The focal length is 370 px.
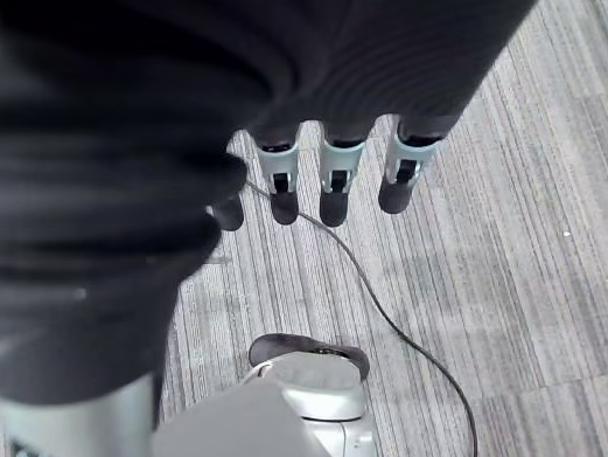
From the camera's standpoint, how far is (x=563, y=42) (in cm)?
68.7

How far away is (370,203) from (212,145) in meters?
0.574

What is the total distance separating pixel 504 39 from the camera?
8.2cm

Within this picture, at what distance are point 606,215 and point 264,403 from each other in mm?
646

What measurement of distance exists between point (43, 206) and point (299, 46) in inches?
1.95

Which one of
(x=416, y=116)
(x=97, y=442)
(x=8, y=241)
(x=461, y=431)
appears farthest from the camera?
(x=461, y=431)

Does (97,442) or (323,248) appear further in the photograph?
(323,248)

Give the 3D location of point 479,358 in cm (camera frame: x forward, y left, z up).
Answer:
(57.4, -26.5, -19.8)

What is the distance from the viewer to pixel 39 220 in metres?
0.052

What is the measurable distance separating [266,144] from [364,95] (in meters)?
0.069

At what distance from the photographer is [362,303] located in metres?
0.589

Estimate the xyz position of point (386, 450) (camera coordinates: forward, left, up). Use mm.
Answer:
(545, -123, -330)

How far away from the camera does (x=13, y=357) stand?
0.058m

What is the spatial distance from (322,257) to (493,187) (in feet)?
0.978

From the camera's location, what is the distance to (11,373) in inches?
2.34

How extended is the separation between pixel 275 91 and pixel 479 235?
60.8 centimetres

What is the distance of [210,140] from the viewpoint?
6.5 cm

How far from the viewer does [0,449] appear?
0.537m

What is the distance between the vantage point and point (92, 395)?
0.066 metres

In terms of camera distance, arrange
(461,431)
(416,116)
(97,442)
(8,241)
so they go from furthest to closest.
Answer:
(461,431)
(416,116)
(97,442)
(8,241)

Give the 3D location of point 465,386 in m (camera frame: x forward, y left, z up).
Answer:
(0.565, -0.242, -0.238)

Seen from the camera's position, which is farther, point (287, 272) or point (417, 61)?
point (287, 272)
